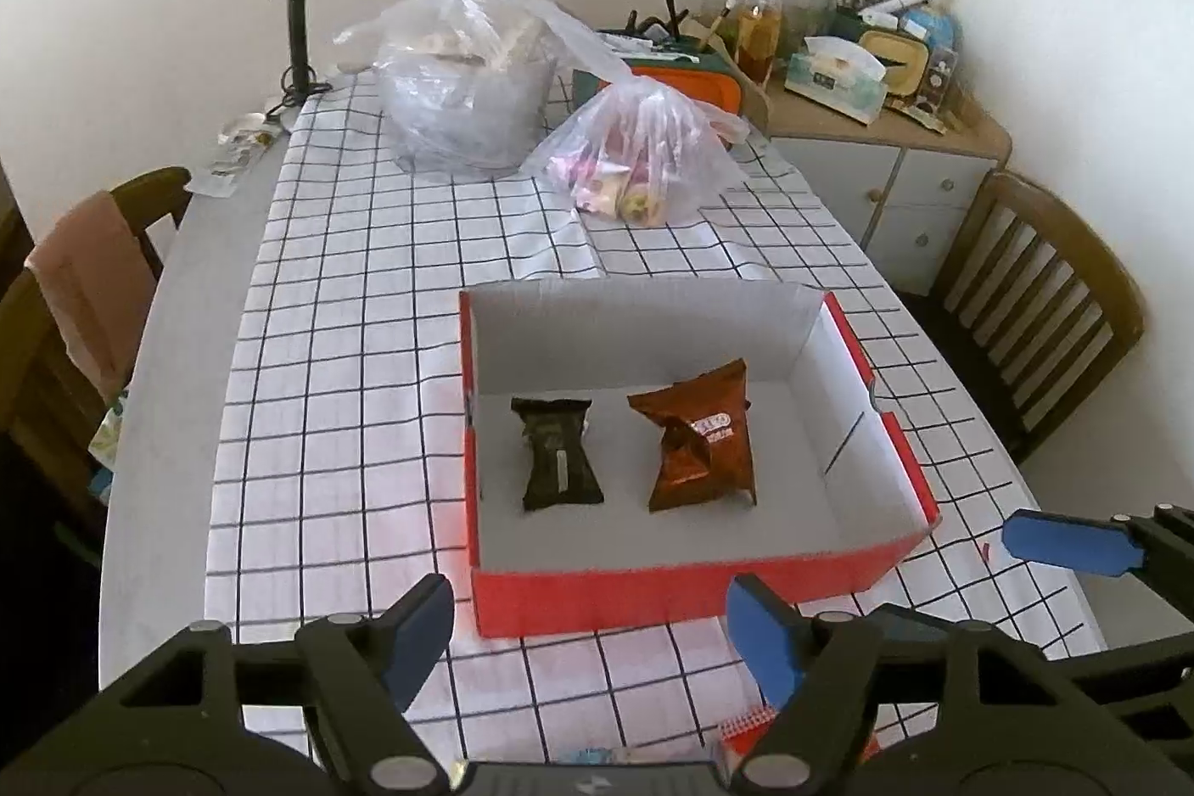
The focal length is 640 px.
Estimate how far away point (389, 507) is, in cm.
42.3
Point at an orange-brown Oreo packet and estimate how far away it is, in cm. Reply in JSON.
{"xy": [704, 445], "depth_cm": 42.0}
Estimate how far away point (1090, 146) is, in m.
0.769
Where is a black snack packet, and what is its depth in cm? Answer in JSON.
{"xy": [553, 425], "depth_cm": 43.2}
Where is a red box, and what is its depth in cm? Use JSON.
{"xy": [845, 502], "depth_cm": 44.4}
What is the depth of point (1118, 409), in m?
0.827
